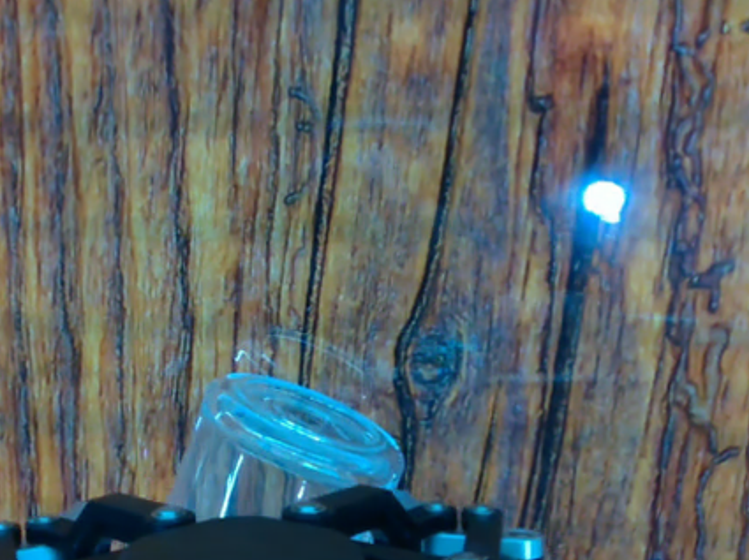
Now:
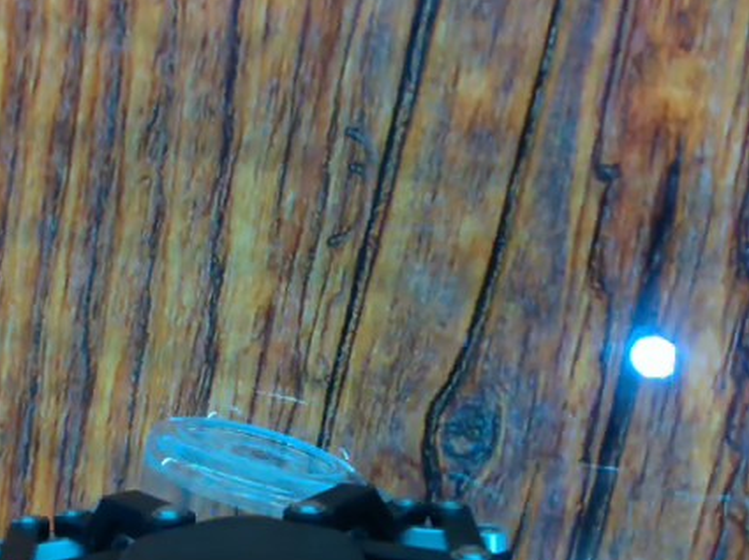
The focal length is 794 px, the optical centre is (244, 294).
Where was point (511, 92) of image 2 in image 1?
[444, 35]
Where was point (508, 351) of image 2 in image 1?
[463, 282]
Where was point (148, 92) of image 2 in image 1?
[90, 74]
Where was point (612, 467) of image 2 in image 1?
[567, 374]
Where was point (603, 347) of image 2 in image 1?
[549, 268]
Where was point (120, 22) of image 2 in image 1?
[51, 6]
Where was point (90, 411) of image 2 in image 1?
[81, 386]
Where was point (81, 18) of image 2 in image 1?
[12, 6]
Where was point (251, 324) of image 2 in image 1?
[222, 287]
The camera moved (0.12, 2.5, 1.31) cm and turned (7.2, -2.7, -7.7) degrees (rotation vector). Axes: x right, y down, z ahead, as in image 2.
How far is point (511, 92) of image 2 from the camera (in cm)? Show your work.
In image 1: (444, 35)
Lens distortion: small
Without the rotation = (444, 35) rotated by (-7.2, 2.7, 7.7) degrees = (503, 169)
Shift in y = 169 - 92 = 77 px
Pixels from centre = 169 - 294 = -125 px
Depth = (focal length * move down - pixels from centre * move ahead) / shift = (794 * 2.5 - (-125) * 1.31) / 77 = (1985 - (-163.75)) / 77 = 2148.75 / 77 = 27.9 cm
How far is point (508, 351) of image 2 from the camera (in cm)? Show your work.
In image 1: (463, 282)
Lens distortion: small
Without the rotation = (463, 282) rotated by (-7.2, 2.7, 7.7) degrees = (499, 415)
Shift in y = 415 - 351 = 64 px
Pixels from centre = 415 - 294 = 121 px
Depth = (focal length * move down - pixels from centre * move ahead) / shift = (794 * 2.5 - 121 * 1.31) / 64 = (1985 - 158.51) / 64 = 1826.49 / 64 = 28.5 cm
